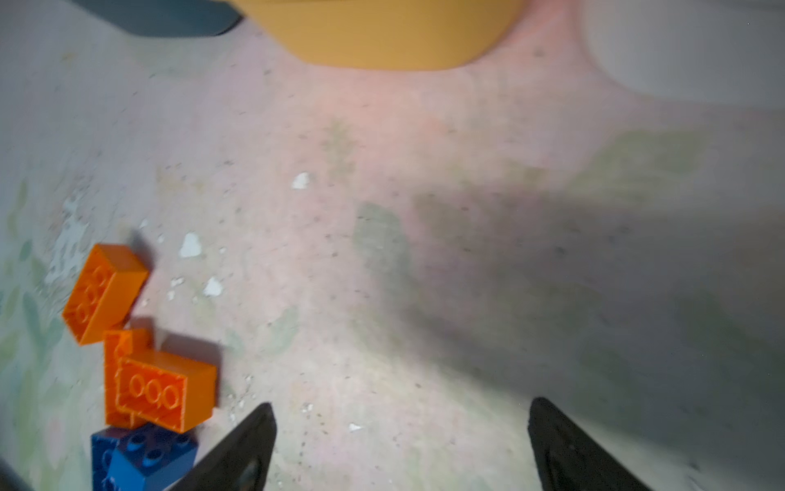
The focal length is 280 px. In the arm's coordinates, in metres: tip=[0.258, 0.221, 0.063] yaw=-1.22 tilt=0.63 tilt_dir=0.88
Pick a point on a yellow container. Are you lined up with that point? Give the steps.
Yellow container: pixel (388, 34)
Going straight down, the gripper lands at: (429, 366)
Gap right in the picture: about -0.006 m
Gap up in the picture: about 0.135 m
Picture right, in the arm's axes = (cos(yaw), sin(yaw)) = (cos(-1.22), sin(-1.22)) = (0.344, -0.939)
Picture up, in the arm's axes = (-sin(yaw), cos(yaw)) = (0.939, 0.344)
Move = gap right * picture right + gap up * picture up = -0.006 * (0.344, -0.939) + 0.135 * (0.939, 0.344) = (0.125, 0.052) m
Goal = tip + move = (0.258, 0.221) + (0.125, 0.052) = (0.383, 0.273) m
Distance to move = sqrt(0.125^2 + 0.052^2) = 0.135 m
Lined up (within 0.02 m)? 0.135 >= 0.02, so no
